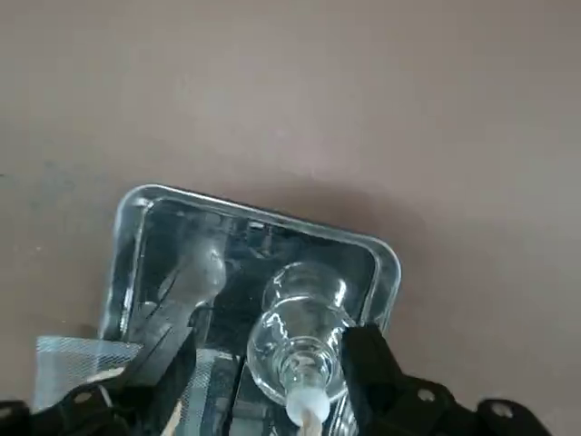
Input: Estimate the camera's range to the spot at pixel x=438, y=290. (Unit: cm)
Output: 26.8
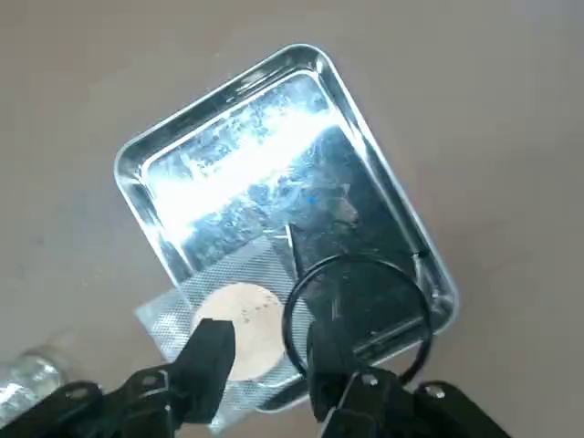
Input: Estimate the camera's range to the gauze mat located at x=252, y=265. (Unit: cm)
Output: 31.2
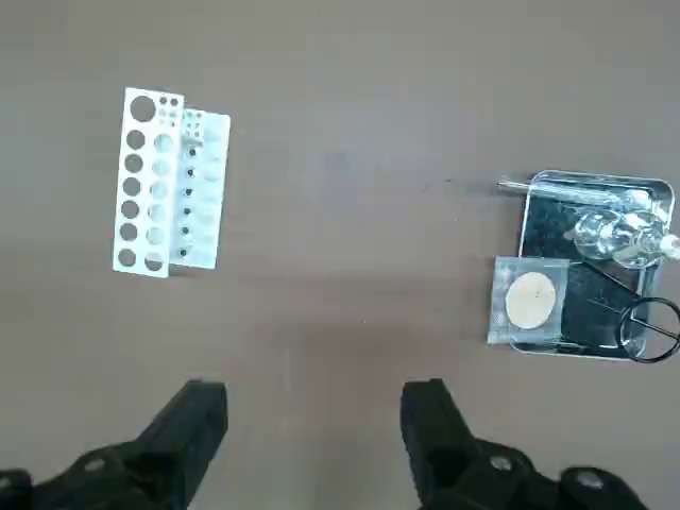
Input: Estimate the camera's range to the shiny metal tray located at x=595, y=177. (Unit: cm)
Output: 57.9
